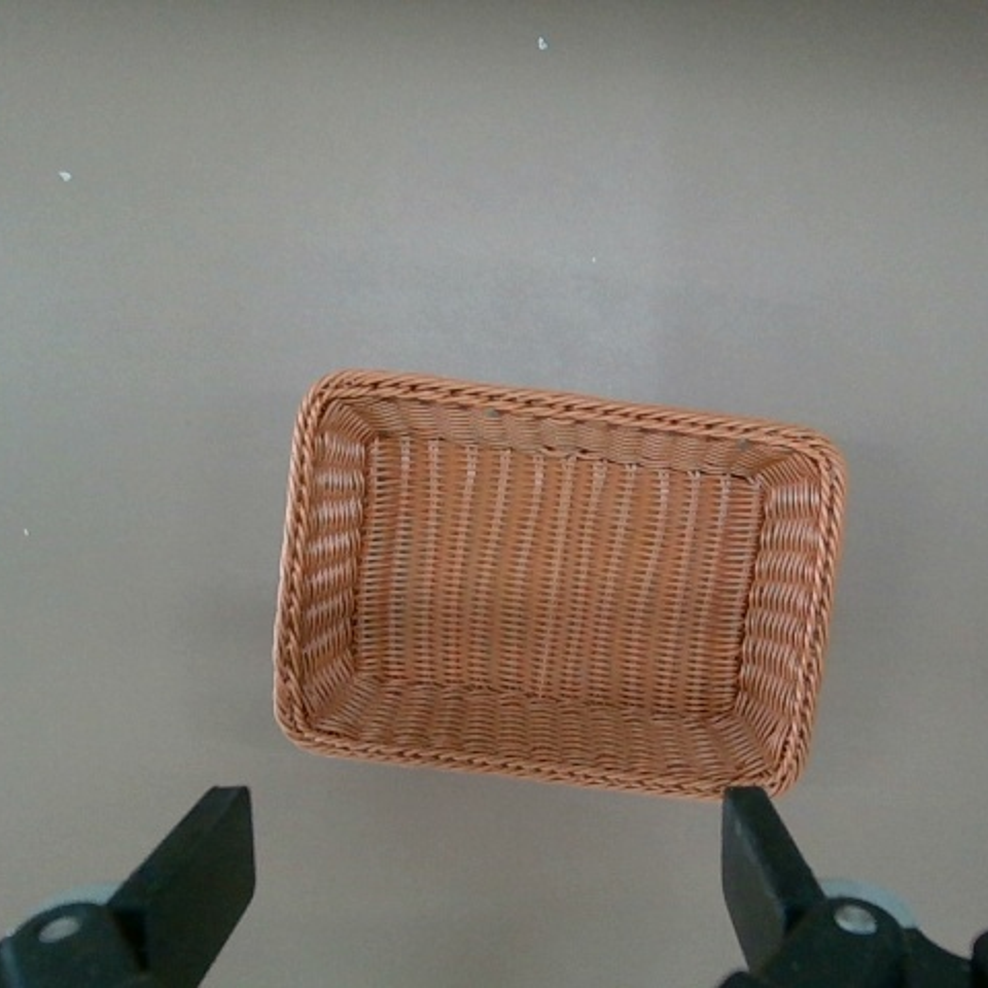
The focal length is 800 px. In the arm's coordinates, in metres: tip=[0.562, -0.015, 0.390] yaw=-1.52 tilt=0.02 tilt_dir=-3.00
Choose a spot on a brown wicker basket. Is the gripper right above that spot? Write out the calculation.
Brown wicker basket: pixel (544, 585)
Going straight down, the gripper lands at: (524, 529)
Gap right in the picture ~ 0.013 m
Gap up in the picture ~ -0.040 m
Picture right, in the arm's axes = (cos(yaw), sin(yaw)) = (cos(-1.52), sin(-1.52)) = (0.051, -0.999)
Picture up, in the arm's axes = (-sin(yaw), cos(yaw)) = (0.999, 0.051)
Move = gap right * picture right + gap up * picture up = 0.013 * (0.051, -0.999) + (-0.040) * (0.999, 0.051) = (-0.039, -0.015) m
New position = tip + move = (0.562, -0.015) + (-0.039, -0.015) = (0.523, -0.030) m
Length of the move = sqrt((-0.039)**2 + (-0.015)**2) = 0.042 m
Lined up (within 0.02 m)? 0.042 >= 0.02, so no
